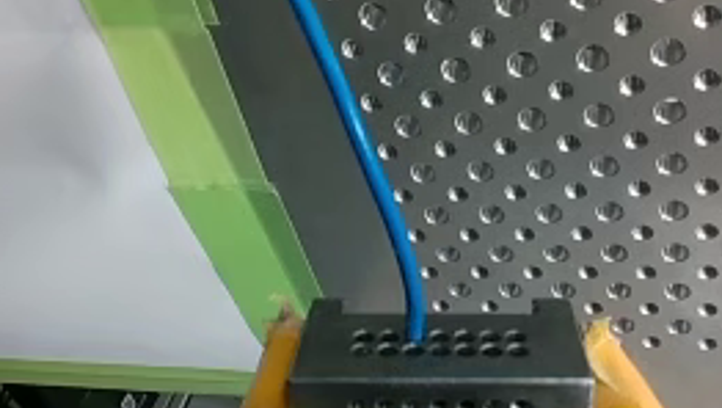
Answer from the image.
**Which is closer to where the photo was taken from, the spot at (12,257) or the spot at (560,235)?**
The spot at (560,235).

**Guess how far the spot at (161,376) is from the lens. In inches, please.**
17.1 inches.

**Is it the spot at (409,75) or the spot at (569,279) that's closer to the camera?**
The spot at (409,75).

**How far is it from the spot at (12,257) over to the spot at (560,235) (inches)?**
9.9 inches.

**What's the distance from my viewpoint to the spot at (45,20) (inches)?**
11.0 inches.

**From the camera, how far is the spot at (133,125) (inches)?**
11.9 inches.

